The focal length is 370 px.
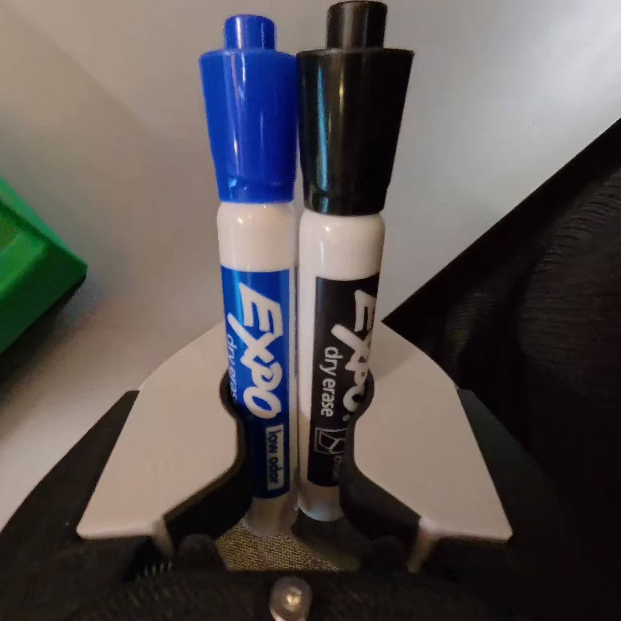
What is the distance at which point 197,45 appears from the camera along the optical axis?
0.23 m

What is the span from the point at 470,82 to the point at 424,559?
0.23m

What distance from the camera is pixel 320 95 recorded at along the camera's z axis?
6.5cm

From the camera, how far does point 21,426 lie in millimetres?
181

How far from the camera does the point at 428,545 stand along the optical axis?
5.9 cm

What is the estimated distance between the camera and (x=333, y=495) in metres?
0.10

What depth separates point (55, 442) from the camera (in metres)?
0.18

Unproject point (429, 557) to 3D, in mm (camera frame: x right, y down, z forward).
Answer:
(21, 44, 60)

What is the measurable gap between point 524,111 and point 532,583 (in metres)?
0.23

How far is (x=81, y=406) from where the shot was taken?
183 mm

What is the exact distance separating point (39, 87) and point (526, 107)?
0.28 meters

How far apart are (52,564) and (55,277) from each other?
0.475ft

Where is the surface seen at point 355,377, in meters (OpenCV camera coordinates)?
(0.010, 0.017, 0.086)

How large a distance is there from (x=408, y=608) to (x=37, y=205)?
0.855 ft

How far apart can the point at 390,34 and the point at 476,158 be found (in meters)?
0.09

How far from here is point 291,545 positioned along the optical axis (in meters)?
0.13

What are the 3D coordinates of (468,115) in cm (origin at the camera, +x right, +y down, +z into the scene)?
(8.2, -10.0, 21.2)

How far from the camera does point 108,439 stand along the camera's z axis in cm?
7.5
